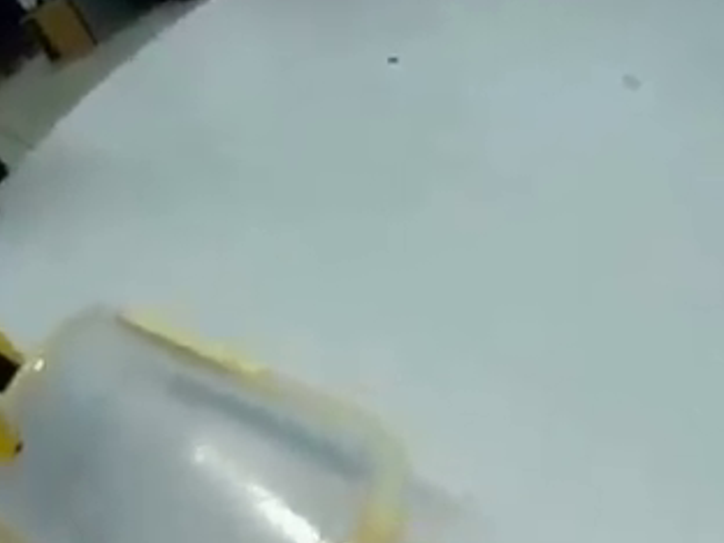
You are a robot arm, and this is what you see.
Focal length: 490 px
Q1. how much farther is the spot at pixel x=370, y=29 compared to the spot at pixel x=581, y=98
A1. The spot at pixel x=370, y=29 is 0.159 meters farther back.

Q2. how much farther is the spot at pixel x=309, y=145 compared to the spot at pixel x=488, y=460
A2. The spot at pixel x=309, y=145 is 0.177 meters farther back.

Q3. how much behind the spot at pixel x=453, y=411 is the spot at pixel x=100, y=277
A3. 0.122 meters, approximately.

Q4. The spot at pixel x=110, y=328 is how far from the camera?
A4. That's 0.293 meters.

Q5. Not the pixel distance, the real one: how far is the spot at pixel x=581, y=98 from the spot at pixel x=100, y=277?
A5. Straight line: 0.392 meters.

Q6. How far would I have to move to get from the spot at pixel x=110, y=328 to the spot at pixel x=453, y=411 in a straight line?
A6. ~0.225 meters

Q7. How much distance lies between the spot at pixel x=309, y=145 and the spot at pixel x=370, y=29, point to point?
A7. That's roughly 0.226 meters.

